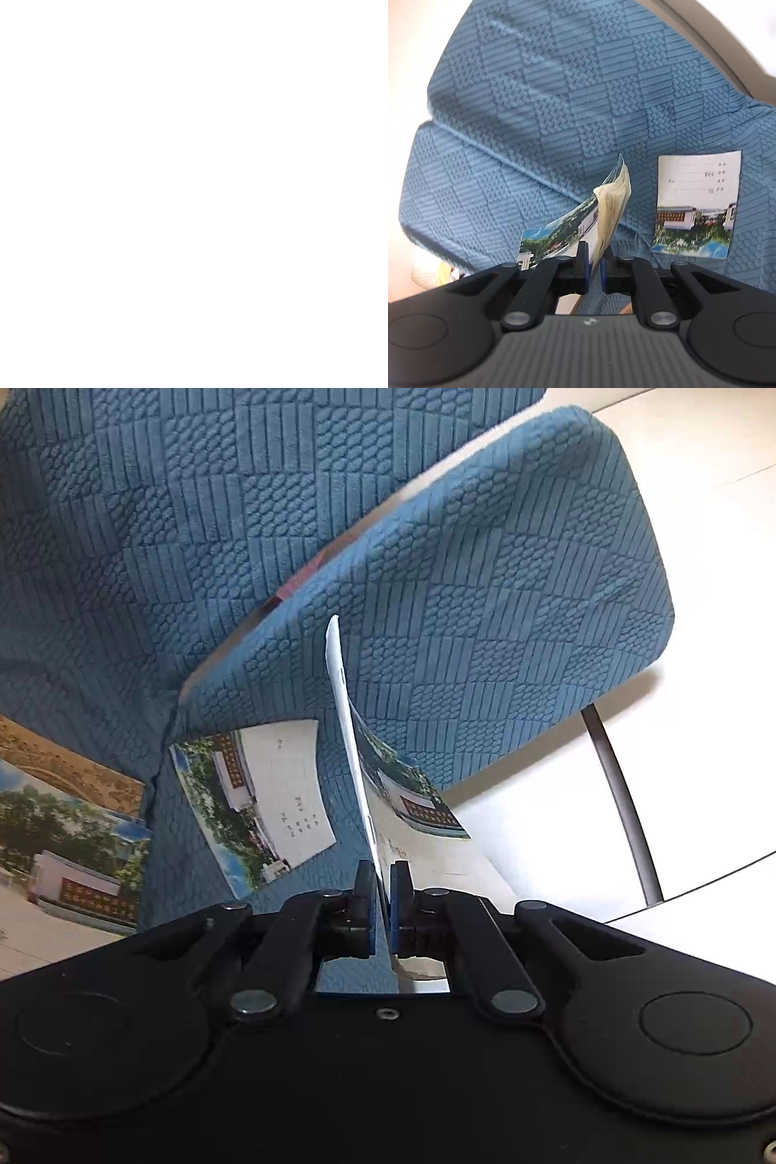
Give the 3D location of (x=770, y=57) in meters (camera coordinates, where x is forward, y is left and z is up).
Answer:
(0.307, -0.344, 0.251)

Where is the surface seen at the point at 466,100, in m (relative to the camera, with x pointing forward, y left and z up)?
(0.372, 0.198, 0.158)

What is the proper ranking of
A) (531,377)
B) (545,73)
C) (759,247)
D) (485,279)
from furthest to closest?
(545,73)
(759,247)
(485,279)
(531,377)

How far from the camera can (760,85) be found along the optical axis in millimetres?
433

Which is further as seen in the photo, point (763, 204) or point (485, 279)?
point (763, 204)

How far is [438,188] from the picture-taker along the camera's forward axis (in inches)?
18.24

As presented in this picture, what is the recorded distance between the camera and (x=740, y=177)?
1.084ft

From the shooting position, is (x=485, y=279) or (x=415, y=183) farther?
(x=415, y=183)

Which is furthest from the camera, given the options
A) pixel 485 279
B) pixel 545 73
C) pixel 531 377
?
pixel 545 73

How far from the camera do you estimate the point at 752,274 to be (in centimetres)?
25.4

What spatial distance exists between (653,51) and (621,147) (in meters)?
0.174

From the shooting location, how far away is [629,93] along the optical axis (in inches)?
14.96

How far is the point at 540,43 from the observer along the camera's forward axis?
33.7cm

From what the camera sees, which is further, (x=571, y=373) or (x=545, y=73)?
(x=545, y=73)

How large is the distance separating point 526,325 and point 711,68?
43.1cm

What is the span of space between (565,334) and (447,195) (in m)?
0.503

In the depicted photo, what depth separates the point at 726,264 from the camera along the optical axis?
0.298 metres

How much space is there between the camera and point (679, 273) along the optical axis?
80 millimetres

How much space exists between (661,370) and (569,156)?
391 millimetres

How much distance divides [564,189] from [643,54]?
0.857 ft

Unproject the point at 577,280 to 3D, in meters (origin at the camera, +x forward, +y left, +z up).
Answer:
(0.090, 0.002, -0.033)

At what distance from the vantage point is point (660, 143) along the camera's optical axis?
0.434 metres

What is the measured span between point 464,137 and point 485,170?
79 millimetres
